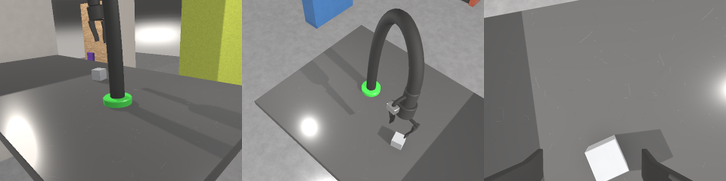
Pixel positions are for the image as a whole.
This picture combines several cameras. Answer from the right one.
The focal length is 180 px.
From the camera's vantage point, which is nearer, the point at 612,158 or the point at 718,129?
the point at 612,158

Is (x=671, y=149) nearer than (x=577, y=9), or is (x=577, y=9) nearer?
(x=671, y=149)

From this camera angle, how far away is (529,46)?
12.56 inches

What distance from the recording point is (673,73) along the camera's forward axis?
0.307 m

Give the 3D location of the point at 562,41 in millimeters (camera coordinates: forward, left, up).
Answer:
(319, 74, 85)

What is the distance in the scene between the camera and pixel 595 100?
305 millimetres

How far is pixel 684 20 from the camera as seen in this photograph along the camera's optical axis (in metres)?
0.318

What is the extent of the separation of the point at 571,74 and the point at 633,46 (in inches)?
4.58

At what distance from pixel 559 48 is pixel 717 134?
0.298 metres

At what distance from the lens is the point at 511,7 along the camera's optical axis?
43.98 inches

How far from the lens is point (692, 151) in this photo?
0.956 feet

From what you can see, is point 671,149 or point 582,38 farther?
point 582,38

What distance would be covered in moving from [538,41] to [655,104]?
9.01 inches

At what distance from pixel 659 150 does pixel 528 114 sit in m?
0.224

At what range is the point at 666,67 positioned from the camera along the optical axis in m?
0.309

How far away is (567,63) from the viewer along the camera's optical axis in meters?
0.314

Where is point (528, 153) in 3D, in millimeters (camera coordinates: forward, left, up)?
(297, 124, -103)

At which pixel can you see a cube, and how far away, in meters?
(606, 159), 0.248 meters
